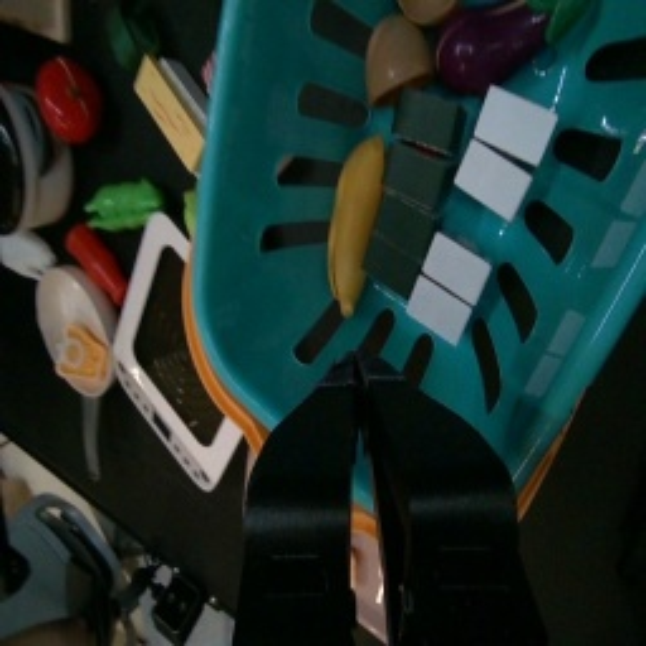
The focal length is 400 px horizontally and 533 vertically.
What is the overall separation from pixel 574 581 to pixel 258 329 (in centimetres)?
27.0

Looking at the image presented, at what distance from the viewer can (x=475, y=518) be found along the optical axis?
70 mm

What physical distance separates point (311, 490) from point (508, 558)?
0.118 feet

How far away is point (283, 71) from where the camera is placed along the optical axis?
21.7cm

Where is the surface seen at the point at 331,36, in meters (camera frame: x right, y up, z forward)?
(0.005, 0.126, 0.231)

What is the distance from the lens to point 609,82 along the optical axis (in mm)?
205

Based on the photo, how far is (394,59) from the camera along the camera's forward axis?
9.19 inches

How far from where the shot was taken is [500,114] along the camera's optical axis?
22.0cm

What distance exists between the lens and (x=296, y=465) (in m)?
0.079

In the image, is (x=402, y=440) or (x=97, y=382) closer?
(x=402, y=440)

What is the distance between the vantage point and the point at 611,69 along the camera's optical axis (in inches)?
8.06

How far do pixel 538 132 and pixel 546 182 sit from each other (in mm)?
29

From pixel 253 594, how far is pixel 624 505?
294mm

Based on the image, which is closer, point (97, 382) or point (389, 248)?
point (389, 248)

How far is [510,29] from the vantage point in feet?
0.700

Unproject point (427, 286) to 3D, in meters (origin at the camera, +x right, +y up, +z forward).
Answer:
(0.069, 0.019, 0.259)

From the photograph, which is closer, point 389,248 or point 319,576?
point 319,576
